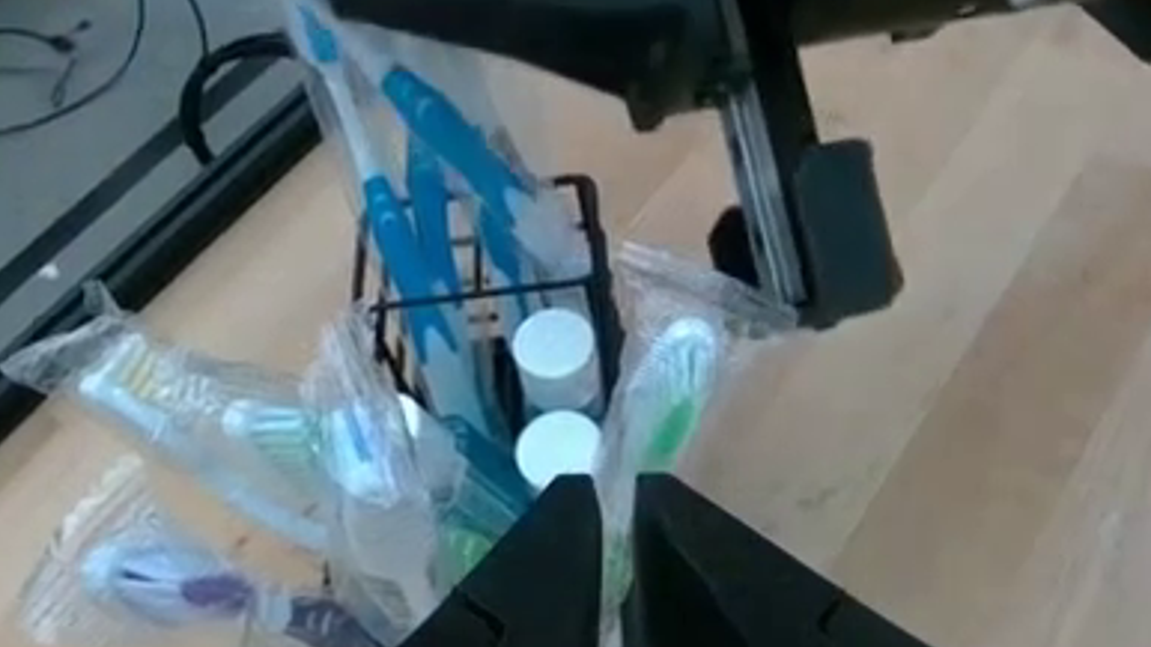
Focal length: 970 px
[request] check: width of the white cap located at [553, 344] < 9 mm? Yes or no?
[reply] No
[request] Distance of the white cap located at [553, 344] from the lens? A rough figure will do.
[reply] It's roughly 26 cm from the lens.
